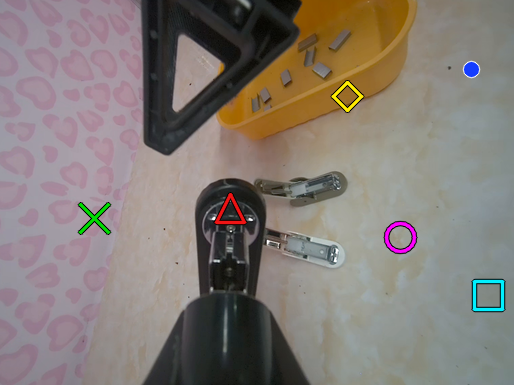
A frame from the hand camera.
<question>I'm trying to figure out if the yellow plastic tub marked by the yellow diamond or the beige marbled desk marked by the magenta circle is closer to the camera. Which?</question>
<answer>The beige marbled desk</answer>
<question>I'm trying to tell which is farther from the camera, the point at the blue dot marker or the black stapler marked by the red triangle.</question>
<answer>The point at the blue dot marker</answer>
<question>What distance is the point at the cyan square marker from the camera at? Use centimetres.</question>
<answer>20 cm</answer>
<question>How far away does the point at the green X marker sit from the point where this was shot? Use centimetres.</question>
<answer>55 cm</answer>
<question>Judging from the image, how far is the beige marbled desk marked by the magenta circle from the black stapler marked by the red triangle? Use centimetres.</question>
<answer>21 cm</answer>
